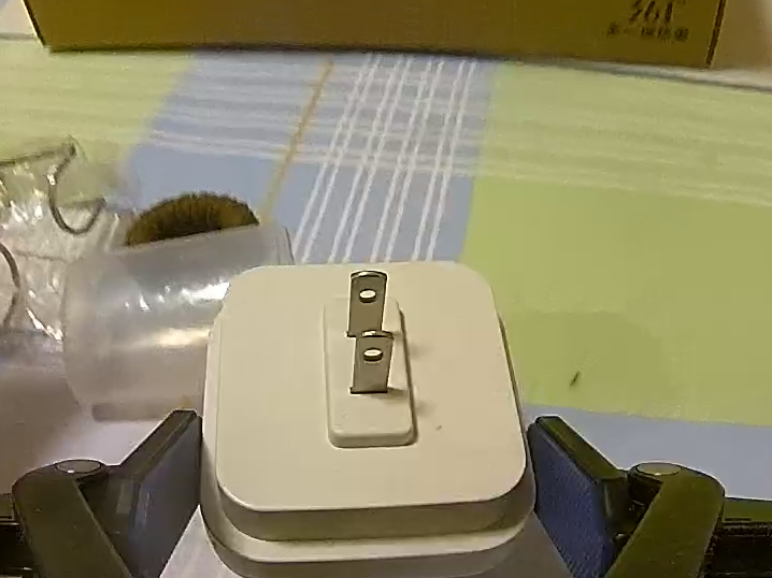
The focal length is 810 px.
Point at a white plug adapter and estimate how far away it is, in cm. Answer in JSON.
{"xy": [359, 405], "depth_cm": 12.4}
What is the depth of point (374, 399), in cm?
12.5
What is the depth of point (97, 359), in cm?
23.2
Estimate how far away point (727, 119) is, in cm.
31.5
